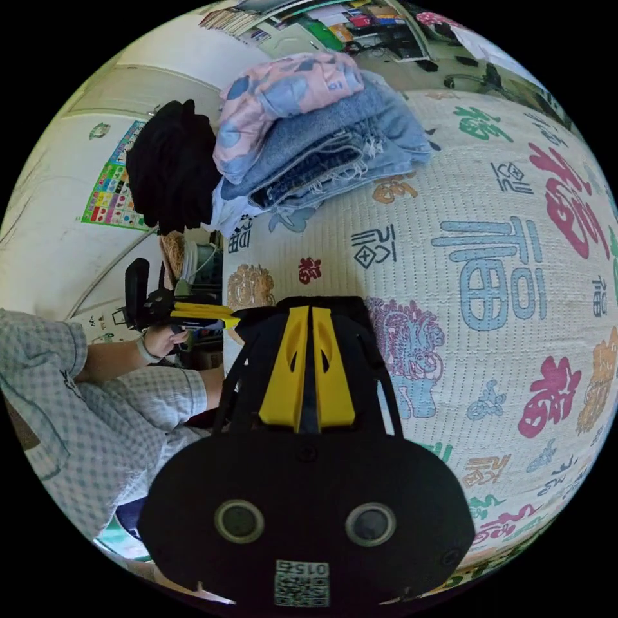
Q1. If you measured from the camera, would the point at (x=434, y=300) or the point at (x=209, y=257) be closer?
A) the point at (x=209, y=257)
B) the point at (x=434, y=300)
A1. B

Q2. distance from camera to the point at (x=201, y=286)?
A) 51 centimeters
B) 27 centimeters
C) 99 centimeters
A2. C

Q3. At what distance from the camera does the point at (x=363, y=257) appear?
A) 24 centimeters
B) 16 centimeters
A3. A

